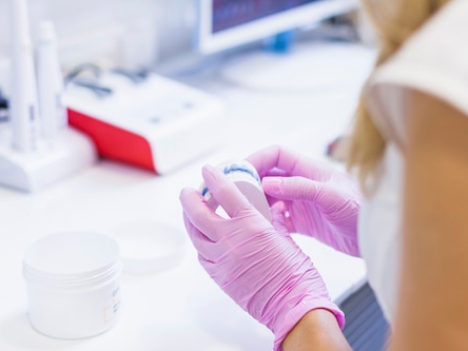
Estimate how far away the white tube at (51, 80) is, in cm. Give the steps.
Opposite edges: (44, 20), (55, 138)
True size: about 18.9 cm
Size in pixels = sqrt((55 - 44)^2 + (138 - 20)^2) = 119 px
Focal length: about 770 px
Depth = focal length * true size / size in pixels = 770 * 18.9 / 119 = 122.3 cm
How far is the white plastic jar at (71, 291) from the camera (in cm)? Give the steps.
Opposite edges: (71, 231), (71, 339)
True size: about 12.3 cm
Size in pixels = 339 - 231 = 108 px
Depth = focal length * true size / size in pixels = 770 * 12.3 / 108 = 87.7 cm
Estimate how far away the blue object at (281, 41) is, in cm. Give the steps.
Opposite edges: (263, 44), (295, 35)
True size: about 7.9 cm
Size in pixels = sqrt((295 - 263)^2 + (44 - 35)^2) = 33 px
Depth = focal length * true size / size in pixels = 770 * 7.9 / 33 = 184.3 cm
